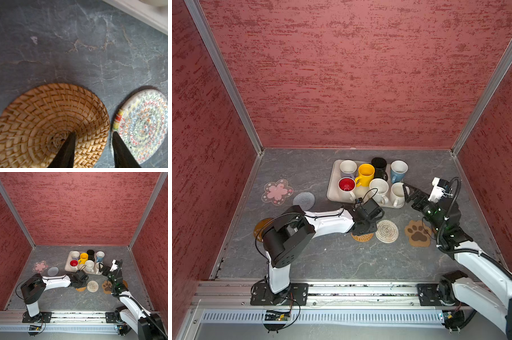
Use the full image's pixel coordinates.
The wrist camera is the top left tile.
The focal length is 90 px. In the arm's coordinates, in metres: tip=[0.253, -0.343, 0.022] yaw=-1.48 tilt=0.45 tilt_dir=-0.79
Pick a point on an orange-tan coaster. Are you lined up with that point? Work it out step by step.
Orange-tan coaster: at (50, 125)
Where the gripper would land: (89, 131)
Error right in the image ≈ -0.039 m
Error up in the image ≈ 0.016 m
Image right, in the arm's axes = (cos(yaw), sin(yaw)) = (cos(-1.48), sin(-1.48)) = (0.091, -0.996)
Image up, in the arm's axes = (-sin(yaw), cos(yaw)) = (0.996, 0.091)
Move = error right × image right + error up × image up = -0.039 × (0.091, -0.996) + 0.016 × (0.996, 0.091) = (0.012, 0.040) m
Target = tip + move = (0.253, -0.343) + (0.012, 0.040) = (0.265, -0.303) m
Distance to move = √(0.012² + 0.040²) = 0.042 m
Lined up (within 0.02 m)? 0.042 ≥ 0.02, so no
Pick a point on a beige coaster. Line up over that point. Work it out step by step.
Beige coaster: at (142, 123)
Where the gripper would land: (89, 131)
Error right in the image ≈ 0.074 m
Error up in the image ≈ -0.007 m (as if seen from straight overhead; perspective puts the point's pixel above the landing spot)
Image right, in the arm's axes = (cos(yaw), sin(yaw)) = (cos(-1.48), sin(-1.48)) = (0.091, -0.996)
Image up, in the arm's axes = (-sin(yaw), cos(yaw)) = (0.996, 0.091)
Move = error right × image right + error up × image up = 0.074 × (0.091, -0.996) + (-0.007) × (0.996, 0.091) = (0.000, -0.074) m
Target = tip + move = (0.253, -0.343) + (0.000, -0.074) = (0.253, -0.417) m
Distance to move = √(0.000² + (-0.074)²) = 0.074 m
Lined up already (within 0.02 m)? 0.074 ≥ 0.02, so no
